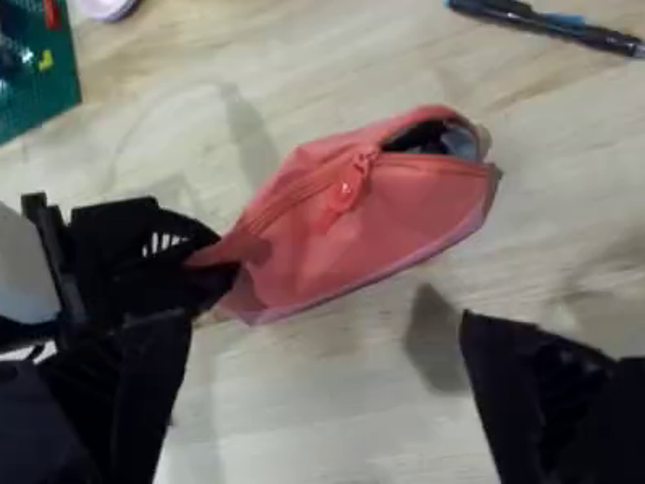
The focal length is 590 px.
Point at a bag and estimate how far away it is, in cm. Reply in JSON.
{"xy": [375, 195], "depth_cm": 35.8}
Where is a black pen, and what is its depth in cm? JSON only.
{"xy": [628, 46], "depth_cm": 35.9}
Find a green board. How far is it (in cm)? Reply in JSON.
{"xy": [42, 88], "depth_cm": 58.9}
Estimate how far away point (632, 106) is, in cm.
36.2
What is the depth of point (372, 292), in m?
0.432
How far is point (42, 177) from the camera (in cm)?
59.0
